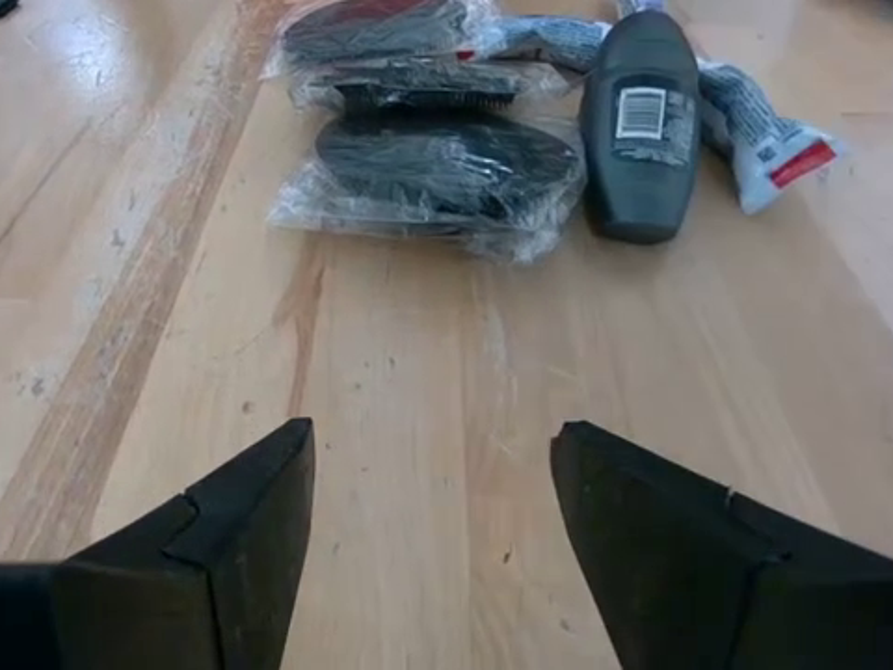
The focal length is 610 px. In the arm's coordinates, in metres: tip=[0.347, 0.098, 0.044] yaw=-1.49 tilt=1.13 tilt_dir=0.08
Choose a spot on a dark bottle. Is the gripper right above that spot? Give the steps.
Dark bottle: pixel (640, 127)
Going straight down, the gripper lands at: (418, 566)
Gap right in the picture ≈ 0.088 m
Gap up in the picture ≈ 0.148 m
Picture right, in the arm's axes = (cos(yaw), sin(yaw)) = (cos(-1.49), sin(-1.49)) = (0.081, -0.997)
Picture up, in the arm's axes = (-sin(yaw), cos(yaw)) = (0.997, 0.081)
Move = gap right * picture right + gap up * picture up = 0.088 * (0.081, -0.997) + 0.148 * (0.997, 0.081) = (0.155, -0.076) m
New position = tip + move = (0.347, 0.098) + (0.155, -0.076) = (0.502, 0.022) m
Length of the move = sqrt(0.155^2 + (-0.076)^2) = 0.173 m
Lined up (within 0.02 m)? 0.173 >= 0.02, so no
